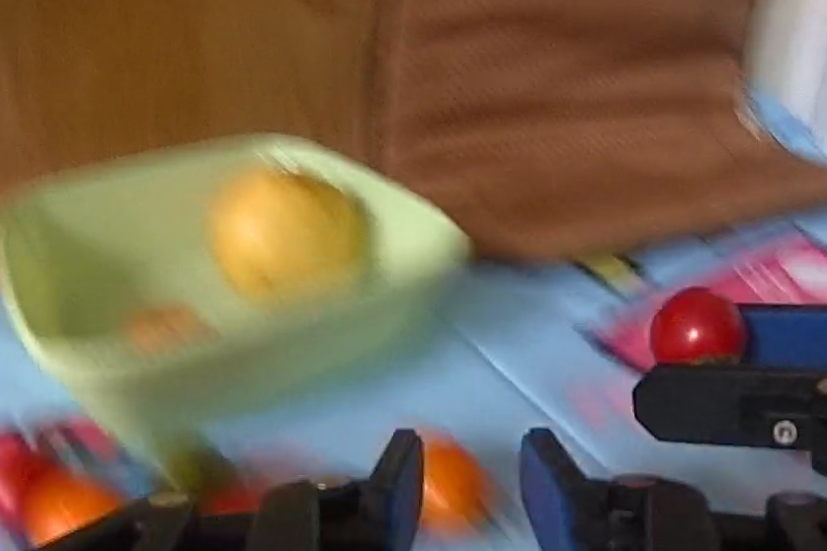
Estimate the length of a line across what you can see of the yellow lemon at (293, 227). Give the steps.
Physical size ≈ 6.7 cm
Edge pixels: (212, 247), (361, 212)
Size in the image = √((361 - 212)² + (247 - 212)²) = 153 px
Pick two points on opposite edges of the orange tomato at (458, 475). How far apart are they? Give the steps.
Physical size ≈ 3.0 cm
Edge pixels: (458, 441), (459, 537)
Size in the image = √((459 - 458)² + (537 - 441)²) = 96 px
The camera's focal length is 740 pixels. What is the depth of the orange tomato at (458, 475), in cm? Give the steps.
Distance = focal length × physical size / size in the image = 740 × 3.0 / 96 = 23.1 cm
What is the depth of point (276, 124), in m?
0.432
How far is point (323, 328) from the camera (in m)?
0.248
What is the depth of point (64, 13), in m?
0.320
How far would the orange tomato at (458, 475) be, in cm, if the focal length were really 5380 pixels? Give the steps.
Distance = focal length × physical size / size in the image = 5380 × 3.0 / 96 = 168.1 cm
